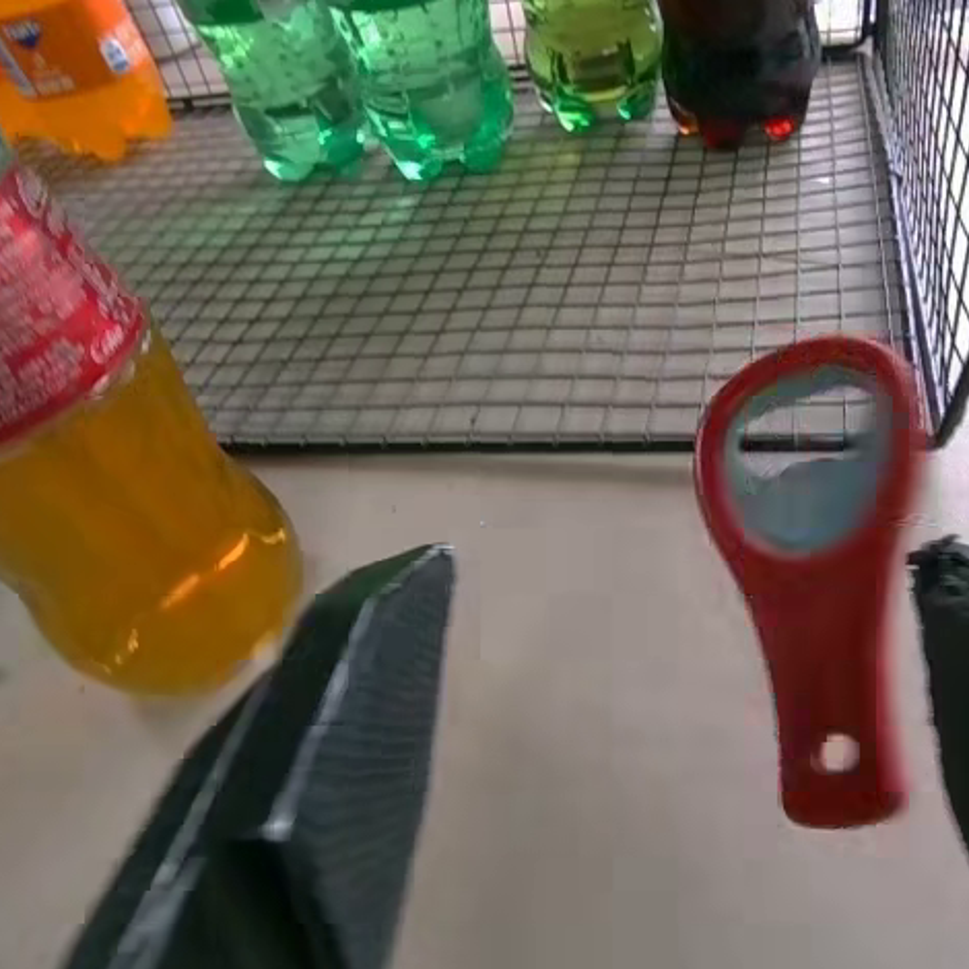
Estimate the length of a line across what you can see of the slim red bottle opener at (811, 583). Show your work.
Real size ≈ 6.3 cm
Endpoints: (811, 339), (811, 825)
Size in the image = 825 - 339 = 486 px
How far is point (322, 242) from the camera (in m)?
0.32
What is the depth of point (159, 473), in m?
0.16
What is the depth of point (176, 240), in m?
0.34
